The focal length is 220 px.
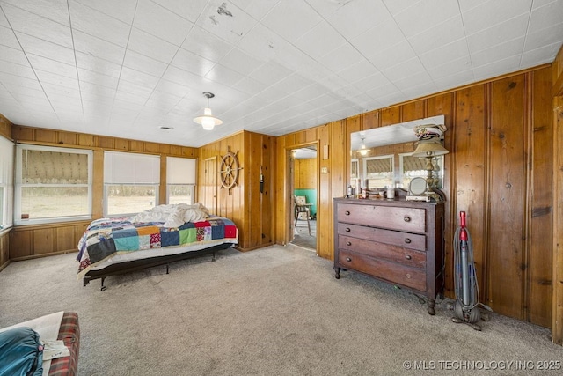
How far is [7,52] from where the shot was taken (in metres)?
1.91

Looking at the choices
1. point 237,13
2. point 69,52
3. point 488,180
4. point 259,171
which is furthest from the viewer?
point 259,171

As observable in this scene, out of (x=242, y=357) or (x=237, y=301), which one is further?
(x=237, y=301)

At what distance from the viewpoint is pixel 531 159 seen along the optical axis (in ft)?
6.99

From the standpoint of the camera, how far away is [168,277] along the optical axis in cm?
316

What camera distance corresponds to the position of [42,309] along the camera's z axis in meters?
2.34

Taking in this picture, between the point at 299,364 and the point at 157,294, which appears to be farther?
the point at 157,294

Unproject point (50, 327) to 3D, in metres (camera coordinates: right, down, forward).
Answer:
(-1.39, 0.83, 1.30)

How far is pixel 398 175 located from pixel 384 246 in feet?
3.42

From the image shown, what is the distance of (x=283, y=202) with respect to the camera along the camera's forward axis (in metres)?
4.82

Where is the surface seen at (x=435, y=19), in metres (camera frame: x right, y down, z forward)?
(1.11, -1.21, 1.56)

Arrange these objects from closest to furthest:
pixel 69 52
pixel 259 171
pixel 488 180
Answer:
1. pixel 69 52
2. pixel 488 180
3. pixel 259 171

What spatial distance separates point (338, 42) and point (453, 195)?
2177 millimetres

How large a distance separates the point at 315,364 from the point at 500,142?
2.83m

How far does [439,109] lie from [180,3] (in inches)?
116

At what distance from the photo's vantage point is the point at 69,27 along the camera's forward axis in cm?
163

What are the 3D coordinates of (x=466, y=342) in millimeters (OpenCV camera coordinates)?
(1583, 1316, 1848)

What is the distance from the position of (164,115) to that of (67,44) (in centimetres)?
183

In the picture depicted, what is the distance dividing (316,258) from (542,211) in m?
2.89

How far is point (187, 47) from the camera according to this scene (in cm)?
187

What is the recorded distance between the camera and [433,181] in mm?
2625

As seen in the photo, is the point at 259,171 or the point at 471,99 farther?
the point at 259,171

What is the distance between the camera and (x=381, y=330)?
1.98 metres
